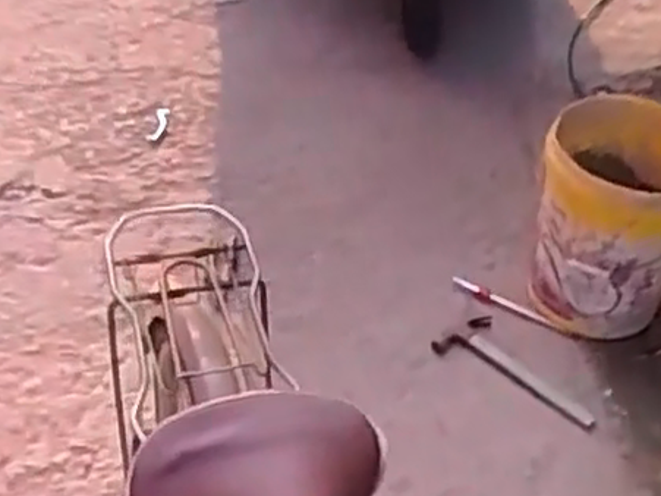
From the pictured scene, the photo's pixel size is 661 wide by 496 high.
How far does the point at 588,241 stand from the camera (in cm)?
178.7

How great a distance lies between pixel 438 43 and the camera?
2.878 m

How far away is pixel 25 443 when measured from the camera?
5.894ft

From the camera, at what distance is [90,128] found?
2500 millimetres

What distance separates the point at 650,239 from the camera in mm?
1731

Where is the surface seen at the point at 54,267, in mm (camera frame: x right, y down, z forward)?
(-549, 41, 2107)

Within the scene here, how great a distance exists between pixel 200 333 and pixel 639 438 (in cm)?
95.5

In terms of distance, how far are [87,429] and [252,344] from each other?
0.775 m

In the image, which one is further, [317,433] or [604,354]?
[604,354]

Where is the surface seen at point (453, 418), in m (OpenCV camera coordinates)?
(0.220, 0.305, 1.771)

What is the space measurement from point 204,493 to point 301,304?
126.3 cm

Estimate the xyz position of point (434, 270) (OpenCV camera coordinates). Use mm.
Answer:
(221, 48, 2108)

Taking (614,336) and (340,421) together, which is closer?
(340,421)

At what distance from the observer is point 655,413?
5.854 feet

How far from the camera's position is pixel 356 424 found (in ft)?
2.653

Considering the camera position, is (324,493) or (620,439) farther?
(620,439)

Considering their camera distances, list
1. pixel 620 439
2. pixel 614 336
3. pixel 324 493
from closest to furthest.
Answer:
pixel 324 493, pixel 620 439, pixel 614 336

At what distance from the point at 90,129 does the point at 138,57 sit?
381mm

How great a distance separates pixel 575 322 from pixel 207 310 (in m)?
1.004

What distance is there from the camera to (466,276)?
2099mm

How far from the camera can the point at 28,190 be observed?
2.318 m

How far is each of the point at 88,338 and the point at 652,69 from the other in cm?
148.9

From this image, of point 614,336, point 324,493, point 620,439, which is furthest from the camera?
point 614,336
